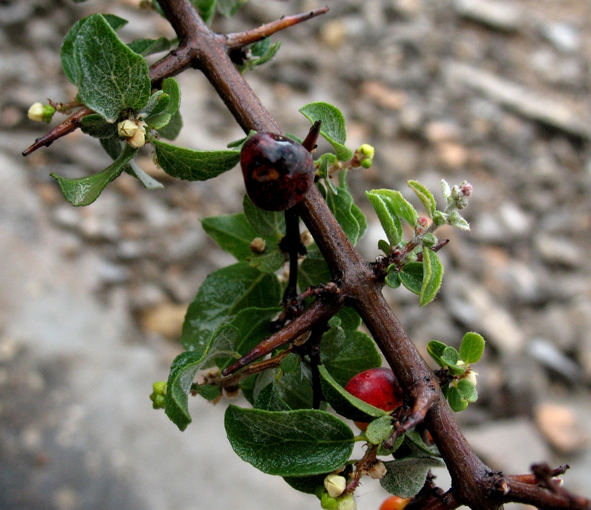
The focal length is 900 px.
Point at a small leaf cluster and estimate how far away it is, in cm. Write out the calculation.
Pixel: (422, 238)
Edges: (419, 303), (423, 186)
Apparent span = √((423 - 419)² + (303 - 186)²) = 117 px
Real span ≈ 1.3 cm
Distance = focal length · real span / apparent span = 900 · 1.3 / 117 = 10.0 cm
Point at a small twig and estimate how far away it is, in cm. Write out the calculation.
Pixel: (268, 29)
Edges: (226, 44), (328, 8)
Apparent span = √((328 - 226)² + (44 - 8)²) = 108 px
Real span ≈ 1.4 cm
Distance = focal length · real span / apparent span = 900 · 1.4 / 108 = 11.7 cm
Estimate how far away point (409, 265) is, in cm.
10.2
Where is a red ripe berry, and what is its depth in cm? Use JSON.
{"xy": [275, 170], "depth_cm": 9.1}
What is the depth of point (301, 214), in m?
0.102
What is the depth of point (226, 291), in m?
0.118
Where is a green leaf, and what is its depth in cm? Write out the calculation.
Pixel: (289, 441)
Edges: (226, 431), (352, 449)
Apparent span = √((352 - 226)² + (449 - 431)²) = 127 px
Real span ≈ 1.4 cm
Distance = focal length · real span / apparent span = 900 · 1.4 / 127 = 9.9 cm
